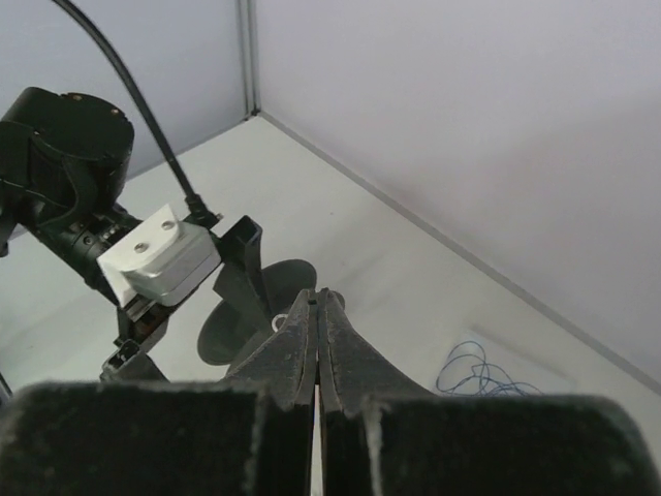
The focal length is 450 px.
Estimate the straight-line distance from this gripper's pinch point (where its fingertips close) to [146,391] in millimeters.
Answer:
117

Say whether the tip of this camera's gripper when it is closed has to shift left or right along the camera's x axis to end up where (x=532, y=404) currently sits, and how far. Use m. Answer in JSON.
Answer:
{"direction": "right", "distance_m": 0.019}

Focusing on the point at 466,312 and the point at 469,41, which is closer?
the point at 469,41

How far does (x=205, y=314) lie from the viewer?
2.398ft

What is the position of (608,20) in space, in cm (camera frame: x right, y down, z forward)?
(32.5, -26.6, 52.1)

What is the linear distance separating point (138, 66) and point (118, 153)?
2.303 feet

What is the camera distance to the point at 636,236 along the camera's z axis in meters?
0.63

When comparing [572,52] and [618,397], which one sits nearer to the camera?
[572,52]

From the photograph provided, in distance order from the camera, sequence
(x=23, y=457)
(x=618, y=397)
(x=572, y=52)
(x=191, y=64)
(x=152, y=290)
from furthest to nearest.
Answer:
(x=191, y=64) → (x=618, y=397) → (x=572, y=52) → (x=152, y=290) → (x=23, y=457)

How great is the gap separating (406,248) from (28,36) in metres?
0.73

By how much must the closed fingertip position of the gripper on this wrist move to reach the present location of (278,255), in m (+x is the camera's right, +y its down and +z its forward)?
(-0.092, -0.003, 0.671)

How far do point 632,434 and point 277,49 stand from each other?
3.371 ft

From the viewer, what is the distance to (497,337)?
74.6 centimetres

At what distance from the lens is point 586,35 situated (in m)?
0.54

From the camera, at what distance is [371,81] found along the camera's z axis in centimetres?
81.7

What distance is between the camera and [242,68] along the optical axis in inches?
40.86

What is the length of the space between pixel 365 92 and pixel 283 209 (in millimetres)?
274

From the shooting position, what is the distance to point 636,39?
0.51 meters

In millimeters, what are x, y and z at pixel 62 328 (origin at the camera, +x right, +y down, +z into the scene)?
(-426, 127, 695)

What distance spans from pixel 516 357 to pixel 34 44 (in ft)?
3.04

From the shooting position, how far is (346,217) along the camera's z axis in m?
0.90

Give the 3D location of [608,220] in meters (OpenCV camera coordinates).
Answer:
(0.400, -0.039, 0.644)

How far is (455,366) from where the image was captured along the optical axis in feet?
2.31

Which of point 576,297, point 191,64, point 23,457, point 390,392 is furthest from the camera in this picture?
point 191,64

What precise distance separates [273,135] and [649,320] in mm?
808

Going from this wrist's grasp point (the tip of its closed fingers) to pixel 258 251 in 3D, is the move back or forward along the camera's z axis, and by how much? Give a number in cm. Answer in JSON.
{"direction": "forward", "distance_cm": 18.9}

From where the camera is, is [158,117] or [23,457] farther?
[158,117]
